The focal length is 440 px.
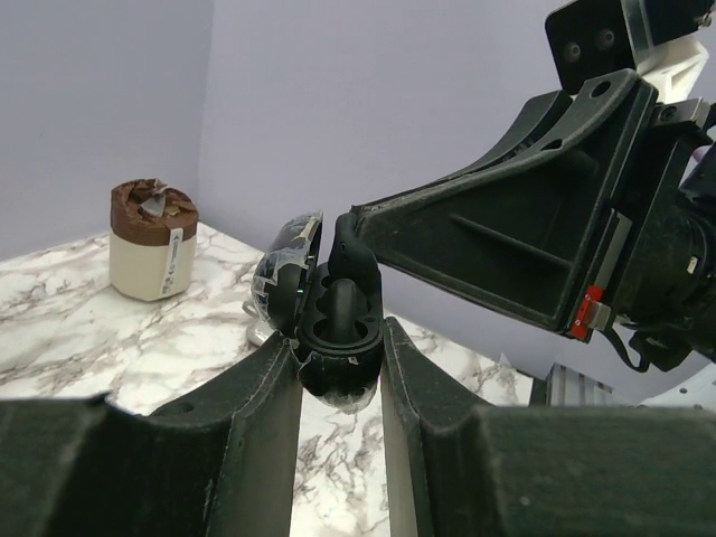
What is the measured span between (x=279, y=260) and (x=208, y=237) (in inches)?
28.96

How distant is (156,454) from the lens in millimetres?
42

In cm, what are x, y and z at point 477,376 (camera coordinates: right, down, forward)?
(16.9, 14.9, 63.5)

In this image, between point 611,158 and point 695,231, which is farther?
point 695,231

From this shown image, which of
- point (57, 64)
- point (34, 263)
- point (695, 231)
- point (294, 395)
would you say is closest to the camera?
point (294, 395)

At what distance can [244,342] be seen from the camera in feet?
1.867

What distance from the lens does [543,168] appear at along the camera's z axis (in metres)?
0.162

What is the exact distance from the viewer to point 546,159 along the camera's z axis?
155mm

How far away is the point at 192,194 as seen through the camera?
88.5cm

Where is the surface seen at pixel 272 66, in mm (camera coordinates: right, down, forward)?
(-148, -346, 727)

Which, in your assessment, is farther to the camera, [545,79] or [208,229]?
[208,229]

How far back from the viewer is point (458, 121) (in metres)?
0.633

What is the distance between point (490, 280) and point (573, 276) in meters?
0.031

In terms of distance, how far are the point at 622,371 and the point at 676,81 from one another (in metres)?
0.594

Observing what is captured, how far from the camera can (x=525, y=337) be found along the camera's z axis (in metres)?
0.707

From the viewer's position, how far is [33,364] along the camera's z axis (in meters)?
0.456

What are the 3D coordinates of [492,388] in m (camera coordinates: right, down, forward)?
(0.186, 0.162, 0.617)

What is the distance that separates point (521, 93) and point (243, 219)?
1.787ft

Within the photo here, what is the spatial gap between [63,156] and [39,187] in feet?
0.179

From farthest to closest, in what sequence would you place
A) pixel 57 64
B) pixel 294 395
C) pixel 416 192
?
pixel 57 64 > pixel 416 192 > pixel 294 395

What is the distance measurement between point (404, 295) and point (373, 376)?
2.145 ft

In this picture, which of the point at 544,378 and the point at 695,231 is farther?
the point at 544,378

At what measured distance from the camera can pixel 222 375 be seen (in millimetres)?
92
